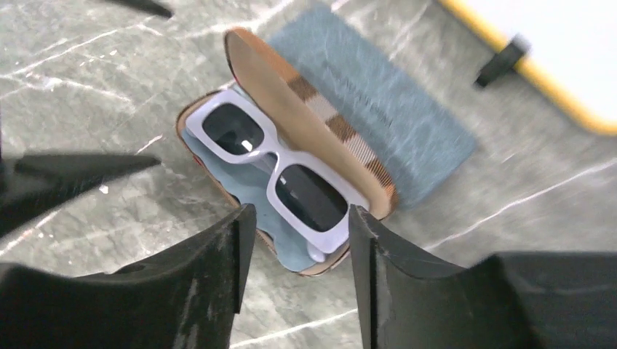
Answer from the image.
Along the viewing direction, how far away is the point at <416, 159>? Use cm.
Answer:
The point at <416, 159> sits about 20.3 cm away.
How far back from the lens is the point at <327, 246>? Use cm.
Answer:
Roughly 19.8 cm.
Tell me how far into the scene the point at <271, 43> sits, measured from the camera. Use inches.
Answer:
9.2 in, roughly.
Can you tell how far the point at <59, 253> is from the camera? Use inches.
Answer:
It's about 9.7 in away.
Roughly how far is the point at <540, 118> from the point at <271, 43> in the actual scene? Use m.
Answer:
They're about 0.210 m apart.
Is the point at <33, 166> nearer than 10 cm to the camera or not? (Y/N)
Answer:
N
